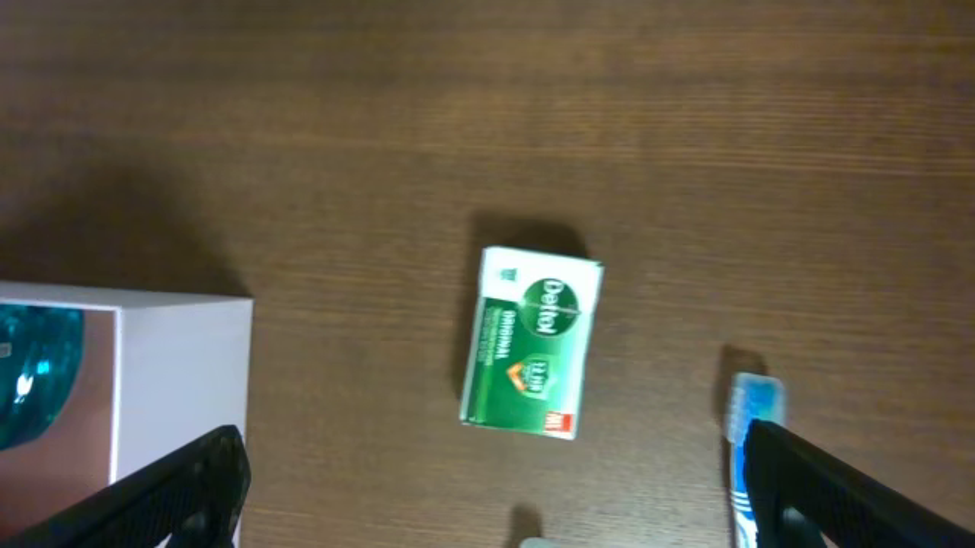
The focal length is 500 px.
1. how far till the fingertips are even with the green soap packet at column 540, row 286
14.0 centimetres.
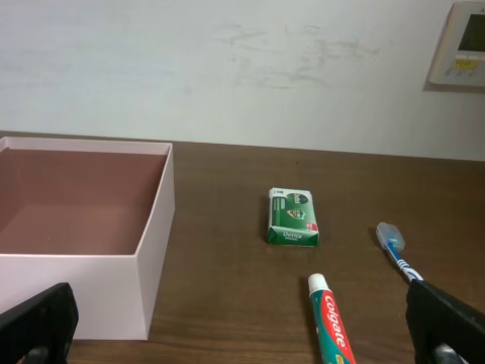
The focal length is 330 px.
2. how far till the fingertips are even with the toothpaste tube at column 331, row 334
11.3 centimetres.
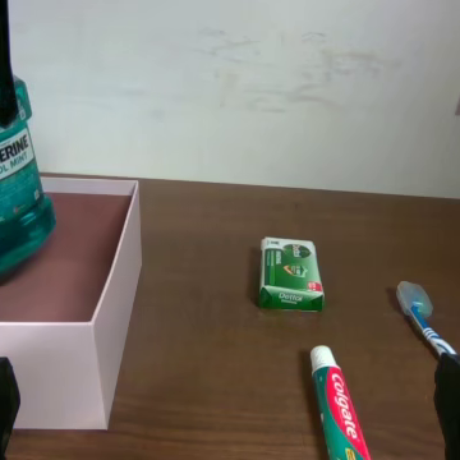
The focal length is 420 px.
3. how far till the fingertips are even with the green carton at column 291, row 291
23.8 centimetres.
